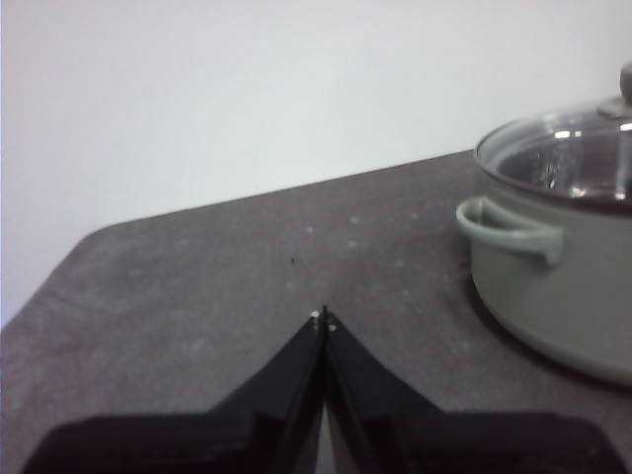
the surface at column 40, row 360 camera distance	45.0 centimetres
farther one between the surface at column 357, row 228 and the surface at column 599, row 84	the surface at column 599, row 84
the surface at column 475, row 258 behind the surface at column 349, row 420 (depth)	27.9 centimetres
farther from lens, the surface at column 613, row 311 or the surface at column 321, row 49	the surface at column 321, row 49
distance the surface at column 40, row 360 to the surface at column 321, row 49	57.7 centimetres
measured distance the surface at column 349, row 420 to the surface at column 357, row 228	52.0 centimetres
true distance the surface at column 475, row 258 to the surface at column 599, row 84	64.2 centimetres
